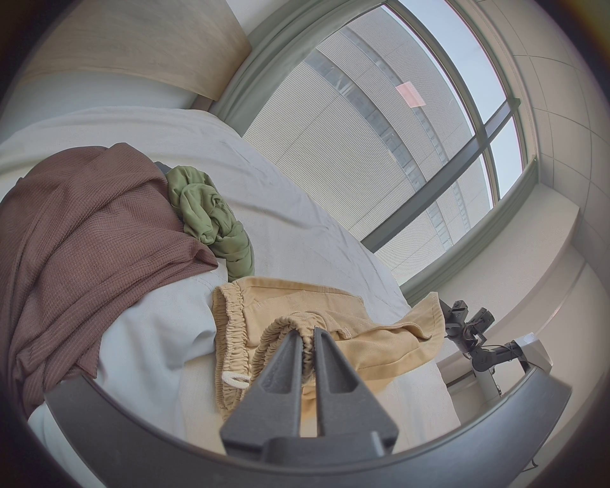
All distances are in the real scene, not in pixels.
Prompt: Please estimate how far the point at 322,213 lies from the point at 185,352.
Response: approx 961 millimetres

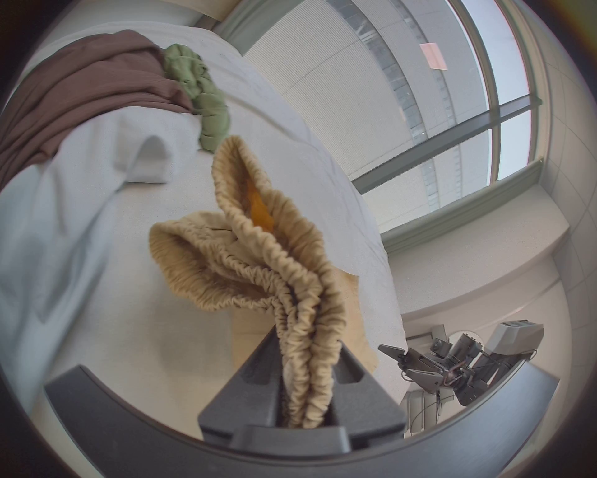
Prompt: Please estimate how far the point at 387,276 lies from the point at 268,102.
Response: approx 1116 millimetres

